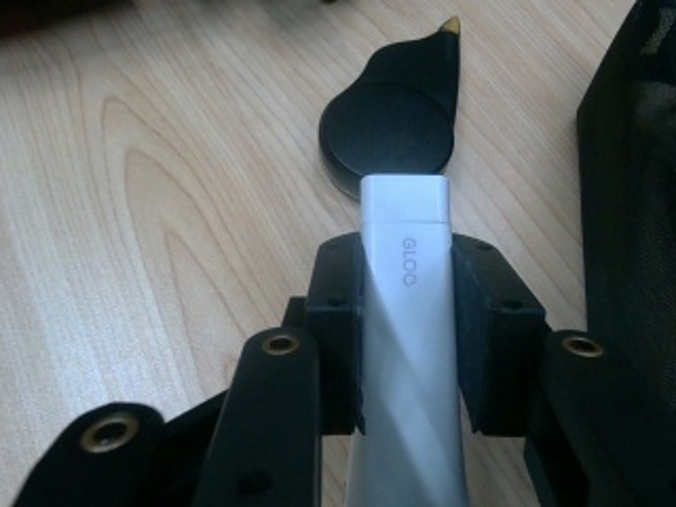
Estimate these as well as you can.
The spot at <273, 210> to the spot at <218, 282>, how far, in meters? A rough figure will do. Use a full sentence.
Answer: The Euclidean distance from the spot at <273, 210> to the spot at <218, 282> measures 0.03 m.
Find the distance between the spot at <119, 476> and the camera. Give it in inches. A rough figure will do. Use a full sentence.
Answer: Seen from the camera, the spot at <119, 476> lies at a depth of 2 in.
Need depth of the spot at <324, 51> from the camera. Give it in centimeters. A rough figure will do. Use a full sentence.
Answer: The range from the camera to the spot at <324, 51> is 20 cm.
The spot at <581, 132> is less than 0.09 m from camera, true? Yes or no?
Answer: no
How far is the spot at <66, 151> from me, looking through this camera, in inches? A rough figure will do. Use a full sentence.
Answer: The spot at <66, 151> lies at roughly 7 in from the camera.
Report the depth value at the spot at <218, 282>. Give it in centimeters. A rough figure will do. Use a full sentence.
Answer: The spot at <218, 282> is at a depth of 15 cm.
